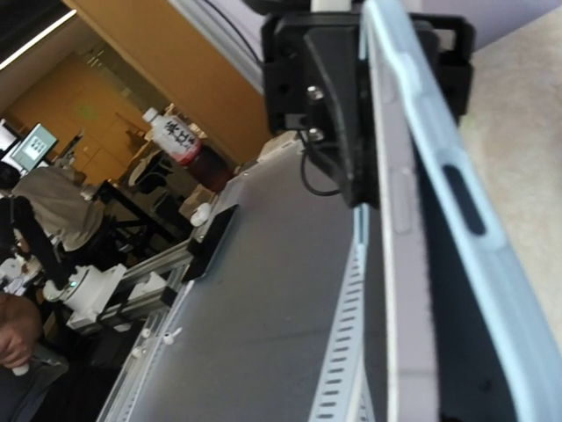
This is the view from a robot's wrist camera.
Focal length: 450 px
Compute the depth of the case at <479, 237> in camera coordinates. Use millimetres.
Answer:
Roughly 77 millimetres
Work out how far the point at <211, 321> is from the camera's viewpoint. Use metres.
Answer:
Roughly 0.609 metres
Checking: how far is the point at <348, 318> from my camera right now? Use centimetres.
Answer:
Roughly 42.2 centimetres
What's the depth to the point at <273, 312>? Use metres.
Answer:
Roughly 0.519 metres
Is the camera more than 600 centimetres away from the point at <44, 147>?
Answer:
Nope
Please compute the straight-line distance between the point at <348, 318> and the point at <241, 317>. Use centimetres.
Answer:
Roughly 18.4 centimetres
